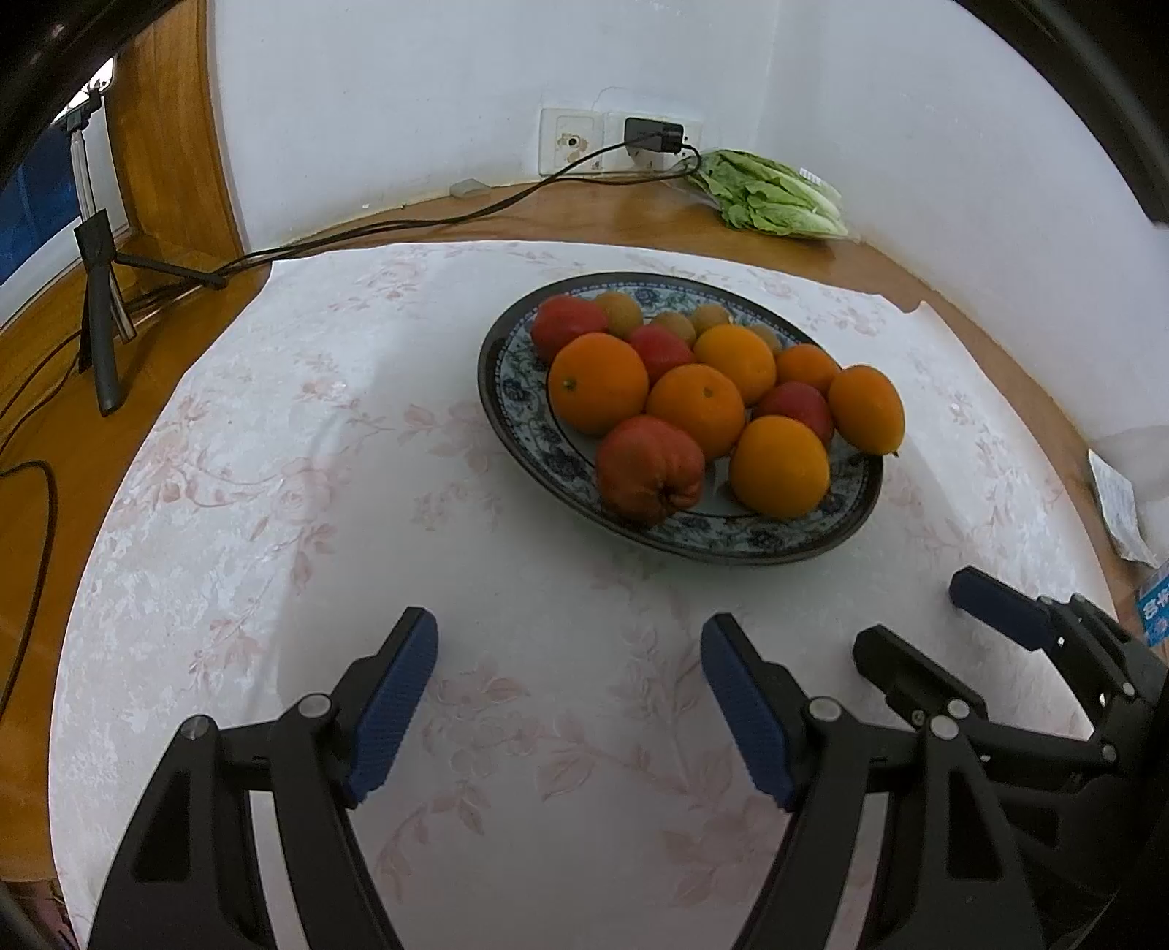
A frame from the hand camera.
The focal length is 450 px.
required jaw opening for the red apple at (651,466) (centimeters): 3.1
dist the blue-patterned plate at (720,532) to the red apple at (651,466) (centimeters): 3.9
